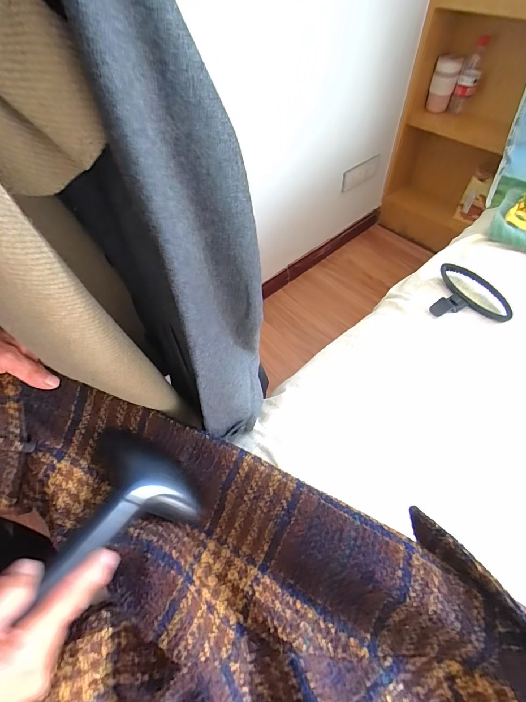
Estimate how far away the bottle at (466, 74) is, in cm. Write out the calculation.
Edge pixels: (484, 35), (457, 113)
Actual span ≈ 26.9 cm
Apparent span = √((484 - 457)² + (113 - 35)²) = 83 px
Focal length ≈ 330 px
Depth = focal length · actual span / apparent span = 330 · 26.9 / 83 = 107.0 cm
